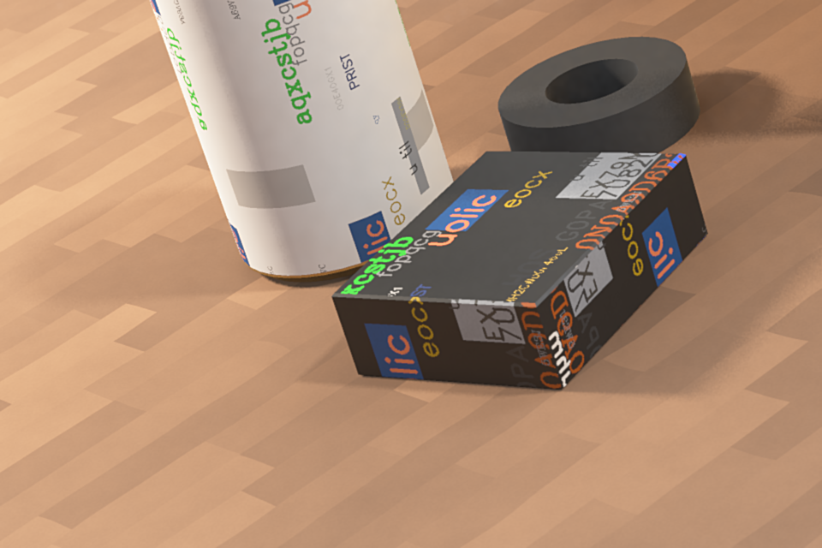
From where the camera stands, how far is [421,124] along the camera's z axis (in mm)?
984

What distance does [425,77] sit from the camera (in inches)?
43.86

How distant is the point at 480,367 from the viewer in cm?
89.0

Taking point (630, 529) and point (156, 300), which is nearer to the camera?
point (630, 529)

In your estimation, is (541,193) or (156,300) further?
(156,300)

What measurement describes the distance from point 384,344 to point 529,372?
1.99 inches

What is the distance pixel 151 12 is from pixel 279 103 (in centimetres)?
31.8

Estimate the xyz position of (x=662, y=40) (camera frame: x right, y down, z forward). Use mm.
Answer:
(84, -78, 1031)

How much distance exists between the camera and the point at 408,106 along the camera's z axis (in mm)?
977

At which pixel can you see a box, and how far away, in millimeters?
[521,268], 887 millimeters

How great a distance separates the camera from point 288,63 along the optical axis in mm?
949

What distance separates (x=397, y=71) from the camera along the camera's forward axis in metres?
0.972

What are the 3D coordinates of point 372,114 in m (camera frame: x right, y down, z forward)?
(-0.012, -0.050, 0.965)

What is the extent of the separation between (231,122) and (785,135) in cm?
17.7

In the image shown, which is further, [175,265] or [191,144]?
[191,144]

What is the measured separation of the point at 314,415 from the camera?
90.8cm

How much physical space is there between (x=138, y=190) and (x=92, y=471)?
0.202 meters

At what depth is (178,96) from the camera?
116.9cm
